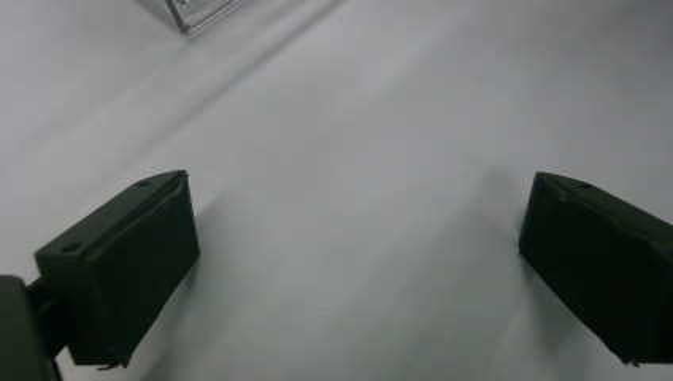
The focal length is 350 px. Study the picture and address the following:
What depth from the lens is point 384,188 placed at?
4.15 inches

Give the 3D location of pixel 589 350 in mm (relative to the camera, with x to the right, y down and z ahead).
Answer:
(65, 41, 87)

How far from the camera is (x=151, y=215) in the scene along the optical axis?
6.8 centimetres

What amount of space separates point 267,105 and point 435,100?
5.8 cm

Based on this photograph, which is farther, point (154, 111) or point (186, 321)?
point (154, 111)

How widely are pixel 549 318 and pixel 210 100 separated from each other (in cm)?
12.2

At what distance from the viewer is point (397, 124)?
4.51 inches

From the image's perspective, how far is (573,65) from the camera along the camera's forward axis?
0.413 ft

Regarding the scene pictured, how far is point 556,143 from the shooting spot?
11.3cm

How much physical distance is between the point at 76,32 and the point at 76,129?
0.04m

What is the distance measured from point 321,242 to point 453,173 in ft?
0.15

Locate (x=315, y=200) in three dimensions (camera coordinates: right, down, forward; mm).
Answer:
(-6, 3, 104)

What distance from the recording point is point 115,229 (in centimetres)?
6.1

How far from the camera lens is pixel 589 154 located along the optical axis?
0.11 meters

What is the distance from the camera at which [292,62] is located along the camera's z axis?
0.12m

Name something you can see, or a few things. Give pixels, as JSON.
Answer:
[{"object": "box", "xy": [191, 11]}]
